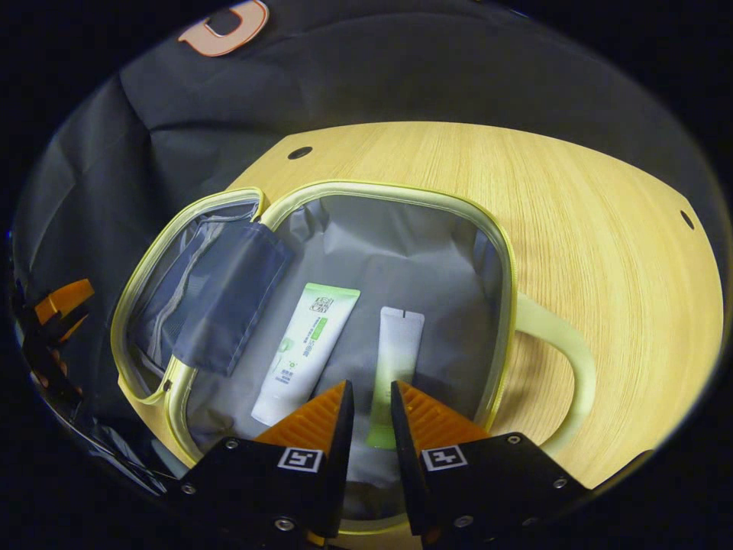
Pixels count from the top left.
- How far is pixel (534, 215) from me, looking through this camera? Reply in plain English.
- 23.1 cm or so.
- Is it the large white-and-green tube at (306, 347) or the suitcase at (505, 252) that's farther from the camera? Reply in plain English.
- That would be the large white-and-green tube.
- Distance of the smaller tube at (398, 351) from camera < 9 cm?
- nope
- How far off is pixel (400, 319) from whoever took this picture? Reply in plain English.
- Depth: 18.9 cm.
- camera to pixel (498, 165) distance pls
Reply in plain English.
- I'd say 28.4 cm.
- how far away is pixel (308, 391) from the camera in this shot
Reply in plain English.
- Maybe 16.6 cm.
- How far is pixel (236, 250) from where the picture was taken? Reply in plain English.
- It's about 19.0 cm away.
- Pixel (409, 290) — depth? Reply in plain English.
- The depth is 20.9 cm.
